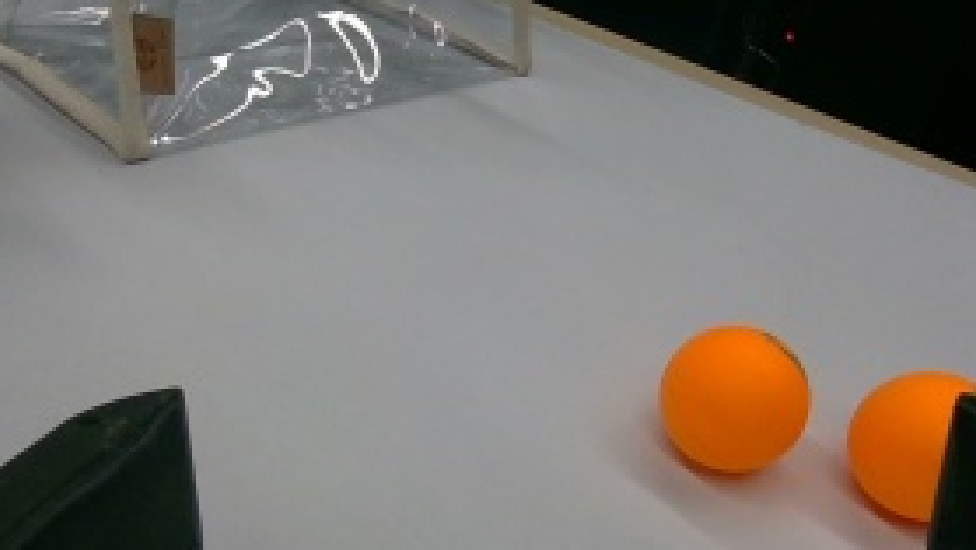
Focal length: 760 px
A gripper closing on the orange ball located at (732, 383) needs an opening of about 39 mm.
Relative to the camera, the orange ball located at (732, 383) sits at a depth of 197 mm.
